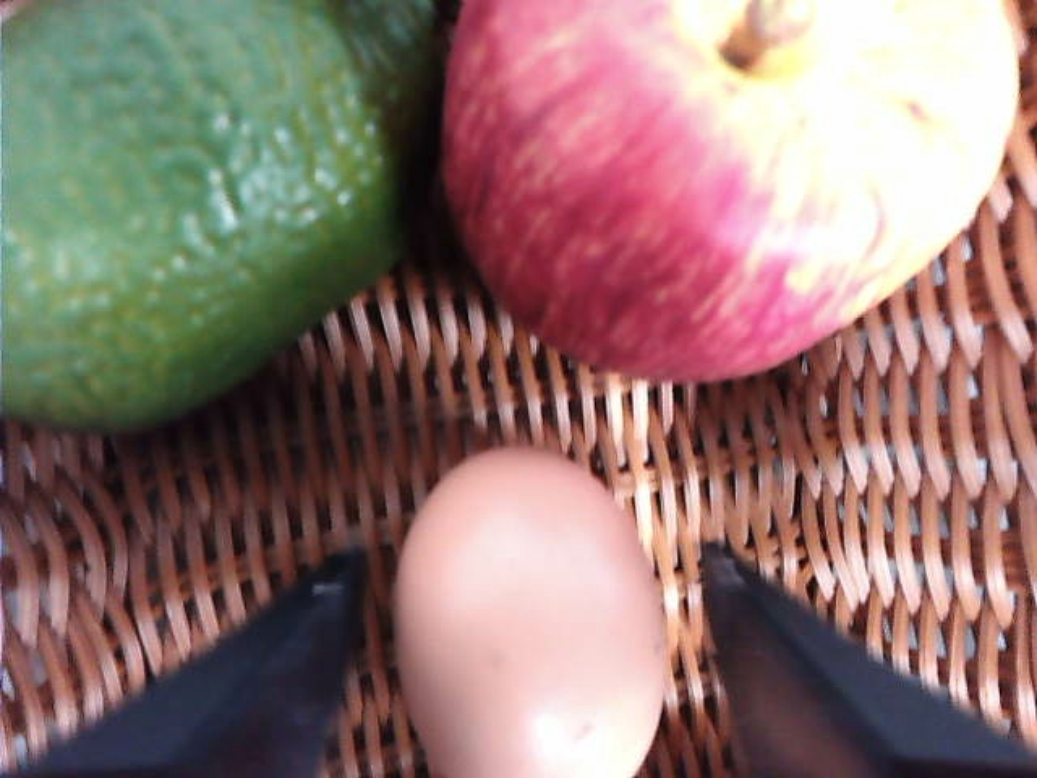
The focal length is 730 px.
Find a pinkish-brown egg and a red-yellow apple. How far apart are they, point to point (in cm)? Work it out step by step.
Pinkish-brown egg: pixel (533, 632), depth ≈ 10.6 cm
Red-yellow apple: pixel (715, 180), depth ≈ 7.5 cm
Offset across the image ≈ 5.9 cm
Depth offset = 10.6 - 7.5 = 3.1 cm
Straight-line distance = sqrt(offset across the image^2 + depth offset^2) = sqrt(5.9^2 + 3.1^2) = 6.7 cm
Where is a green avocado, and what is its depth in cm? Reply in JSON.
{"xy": [177, 193], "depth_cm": 8.4}
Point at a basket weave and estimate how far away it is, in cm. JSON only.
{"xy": [810, 454], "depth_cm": 14.7}
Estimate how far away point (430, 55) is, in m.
0.104
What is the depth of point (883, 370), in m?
0.131
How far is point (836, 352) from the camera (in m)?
0.139
